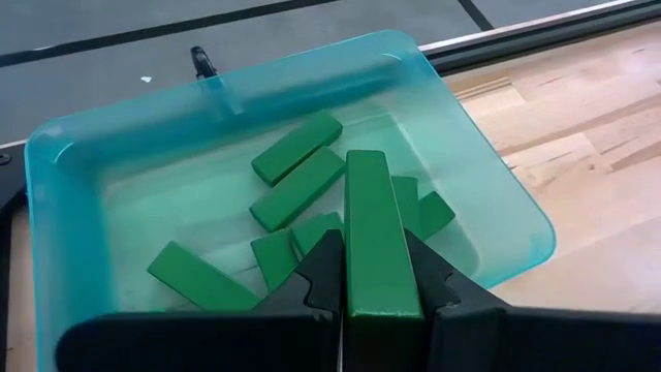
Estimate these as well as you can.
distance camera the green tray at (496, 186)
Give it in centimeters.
26.5 cm
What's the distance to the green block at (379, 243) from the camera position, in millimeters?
78 mm
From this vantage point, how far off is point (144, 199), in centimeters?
24.0 cm
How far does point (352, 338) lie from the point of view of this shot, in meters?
0.062 m
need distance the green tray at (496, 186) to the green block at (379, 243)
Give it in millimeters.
223 mm
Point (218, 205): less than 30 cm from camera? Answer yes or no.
Yes
